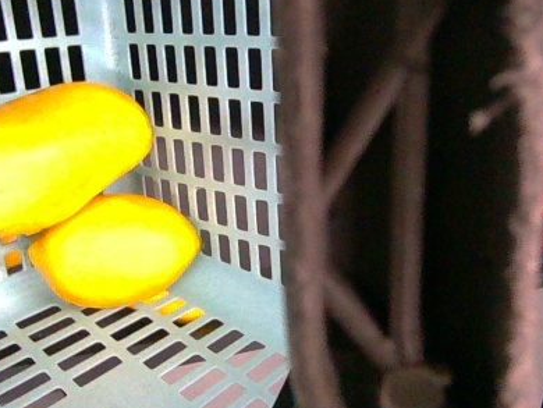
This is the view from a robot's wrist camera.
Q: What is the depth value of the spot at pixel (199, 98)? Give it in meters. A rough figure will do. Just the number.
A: 0.30
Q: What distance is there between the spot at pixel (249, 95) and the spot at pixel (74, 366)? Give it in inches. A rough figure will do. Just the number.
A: 6
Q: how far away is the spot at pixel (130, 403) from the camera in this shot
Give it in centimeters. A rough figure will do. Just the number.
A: 26
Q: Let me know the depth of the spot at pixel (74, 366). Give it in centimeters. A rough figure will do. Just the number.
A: 29
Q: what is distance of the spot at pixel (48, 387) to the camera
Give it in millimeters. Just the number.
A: 273
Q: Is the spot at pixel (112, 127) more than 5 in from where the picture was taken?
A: yes
